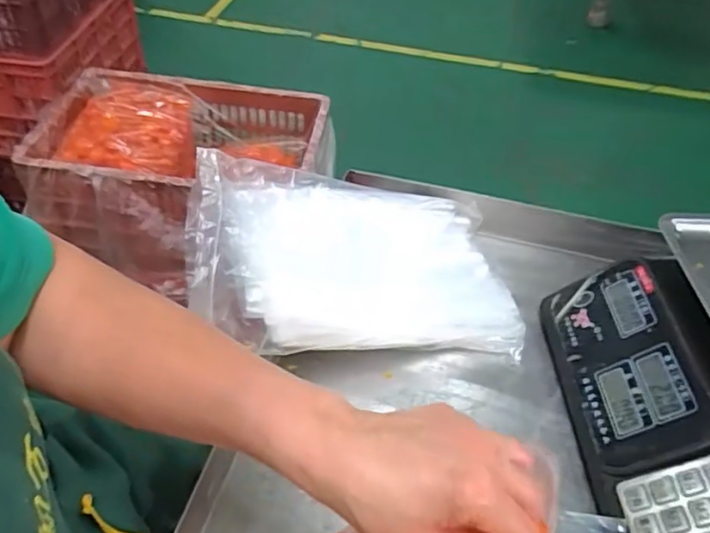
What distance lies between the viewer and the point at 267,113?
1.18 metres

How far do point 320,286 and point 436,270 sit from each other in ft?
0.43

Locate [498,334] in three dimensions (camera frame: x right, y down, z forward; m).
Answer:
(0.136, 0.065, 0.581)

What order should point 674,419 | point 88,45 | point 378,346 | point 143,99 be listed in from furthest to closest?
point 88,45 > point 143,99 > point 378,346 > point 674,419

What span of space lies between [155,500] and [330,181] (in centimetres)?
34.2

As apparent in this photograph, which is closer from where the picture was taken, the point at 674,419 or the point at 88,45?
the point at 674,419

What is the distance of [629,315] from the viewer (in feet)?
1.77

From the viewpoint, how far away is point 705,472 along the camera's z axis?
43.8 cm

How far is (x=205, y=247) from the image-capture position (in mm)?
495

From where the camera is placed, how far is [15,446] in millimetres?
249

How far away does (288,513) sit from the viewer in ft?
1.54

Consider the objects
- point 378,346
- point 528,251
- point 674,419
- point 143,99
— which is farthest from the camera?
point 143,99

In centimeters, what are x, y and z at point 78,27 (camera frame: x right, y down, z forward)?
(-56.9, -49.1, 125.6)

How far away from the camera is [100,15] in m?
1.34

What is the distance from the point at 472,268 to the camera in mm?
635

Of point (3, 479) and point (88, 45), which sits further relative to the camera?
point (88, 45)

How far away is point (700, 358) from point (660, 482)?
0.335 feet

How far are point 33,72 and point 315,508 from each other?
1060 mm

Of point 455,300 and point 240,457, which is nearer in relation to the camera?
point 240,457

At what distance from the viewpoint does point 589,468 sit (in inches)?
19.43

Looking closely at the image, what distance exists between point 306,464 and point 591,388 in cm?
31.6

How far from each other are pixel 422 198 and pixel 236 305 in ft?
0.84

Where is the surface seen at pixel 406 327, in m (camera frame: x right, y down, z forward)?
(0.046, 0.055, 0.557)
